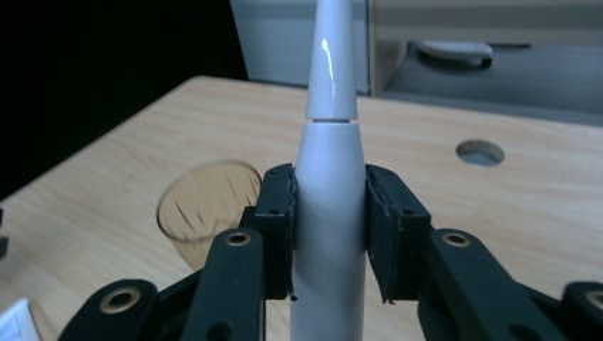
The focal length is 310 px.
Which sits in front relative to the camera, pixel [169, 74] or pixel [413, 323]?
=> pixel [413, 323]
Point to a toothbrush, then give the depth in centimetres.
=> [330, 171], 8.9 centimetres
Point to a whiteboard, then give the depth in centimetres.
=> not in this picture
